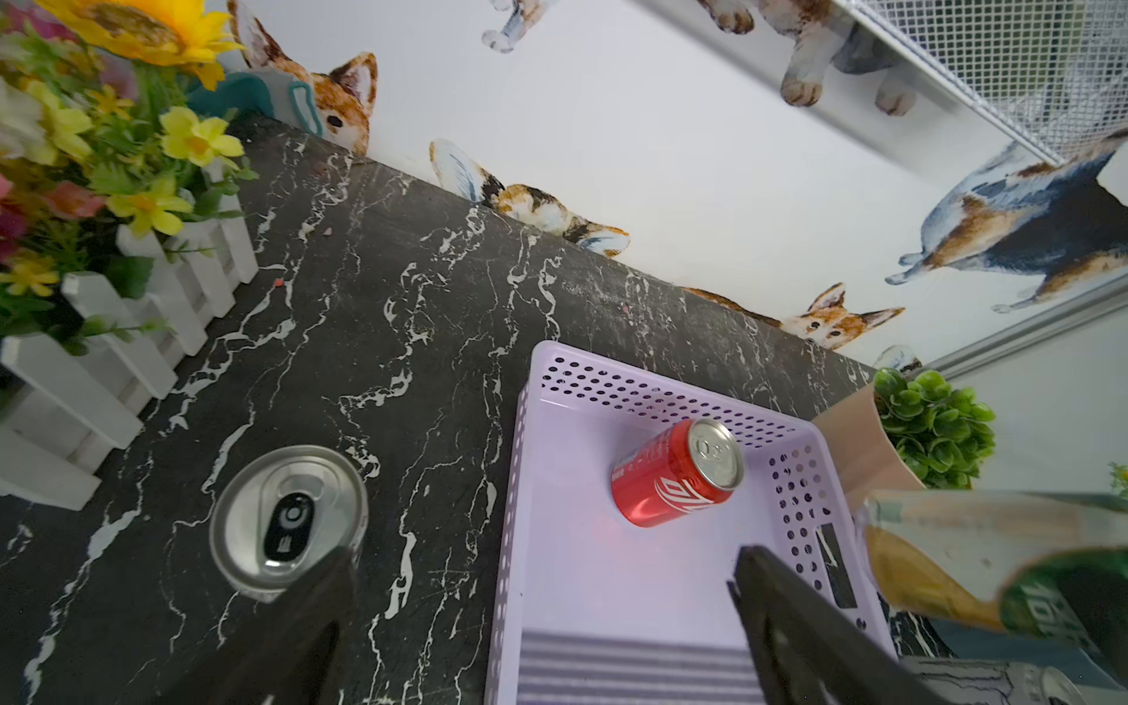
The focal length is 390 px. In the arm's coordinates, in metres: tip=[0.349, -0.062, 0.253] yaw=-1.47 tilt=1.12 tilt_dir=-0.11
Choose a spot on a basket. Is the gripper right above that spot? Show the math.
Basket: pixel (617, 625)
Spot straight below the gripper: (413, 614)
Offset right in the image ≈ 0.164 m
Offset up in the image ≈ -0.006 m
Image right, in the arm's axes = (cos(yaw), sin(yaw)) = (cos(-1.47), sin(-1.47)) = (0.101, -0.995)
Image up, in the arm's axes = (-sin(yaw), cos(yaw)) = (0.995, 0.101)
Move = offset right × image right + offset up × image up = 0.164 × (0.101, -0.995) + (-0.006) × (0.995, 0.101) = (0.011, -0.164) m
New position = tip + move = (0.349, -0.062) + (0.011, -0.164) = (0.360, -0.226) m
Length of the move = √(0.011² + (-0.164)²) = 0.164 m
Lined up (within 0.02 m)? 0.164 ≥ 0.02, so no
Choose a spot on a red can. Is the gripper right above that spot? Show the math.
Red can: pixel (683, 473)
Spot straight below the gripper: (413, 614)
Offset right in the image ≈ 0.173 m
Offset up in the image ≈ 0.085 m
Image right, in the arm's axes = (cos(yaw), sin(yaw)) = (cos(-1.47), sin(-1.47)) = (0.101, -0.995)
Image up, in the arm's axes = (-sin(yaw), cos(yaw)) = (0.995, 0.101)
Move = offset right × image right + offset up × image up = 0.173 × (0.101, -0.995) + 0.085 × (0.995, 0.101) = (0.102, -0.164) m
New position = tip + move = (0.349, -0.062) + (0.102, -0.164) = (0.451, -0.226) m
Length of the move = √(0.102² + (-0.164)²) = 0.193 m
Lined up (within 0.02 m)? 0.193 ≥ 0.02, so no
